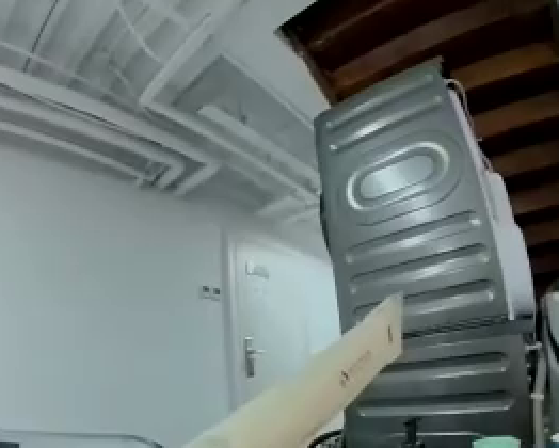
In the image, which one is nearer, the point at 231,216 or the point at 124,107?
the point at 124,107

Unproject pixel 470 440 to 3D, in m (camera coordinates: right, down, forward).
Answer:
(0.459, 0.477, 0.559)

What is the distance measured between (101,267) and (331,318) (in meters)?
2.389

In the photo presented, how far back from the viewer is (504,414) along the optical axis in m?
0.541

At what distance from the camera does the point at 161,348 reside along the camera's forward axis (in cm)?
192.9

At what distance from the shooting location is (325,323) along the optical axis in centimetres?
329.9

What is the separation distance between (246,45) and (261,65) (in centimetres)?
14.6

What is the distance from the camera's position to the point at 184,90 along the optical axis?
2008 mm

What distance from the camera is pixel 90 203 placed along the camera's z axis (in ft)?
6.640

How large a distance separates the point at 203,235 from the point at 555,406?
2498mm

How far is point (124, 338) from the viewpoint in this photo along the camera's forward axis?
1.793 m

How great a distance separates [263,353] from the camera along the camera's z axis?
2523 millimetres

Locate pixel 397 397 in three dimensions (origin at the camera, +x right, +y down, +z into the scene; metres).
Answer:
(0.311, 0.433, 0.709)

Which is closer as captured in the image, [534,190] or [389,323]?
[389,323]

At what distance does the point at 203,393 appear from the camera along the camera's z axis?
1.984 m

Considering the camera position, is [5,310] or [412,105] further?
[5,310]

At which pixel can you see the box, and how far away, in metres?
(263, 414), 0.129 metres

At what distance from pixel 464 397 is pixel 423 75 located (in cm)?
95.0
